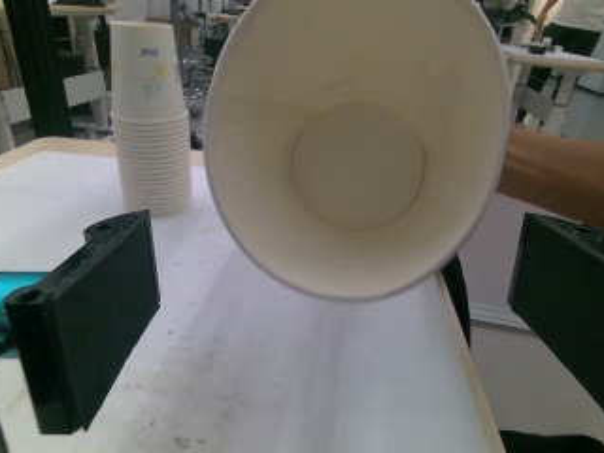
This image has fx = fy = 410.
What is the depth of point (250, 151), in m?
0.121
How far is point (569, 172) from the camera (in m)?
0.325
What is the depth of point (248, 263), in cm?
36.2
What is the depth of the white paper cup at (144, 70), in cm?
35.4
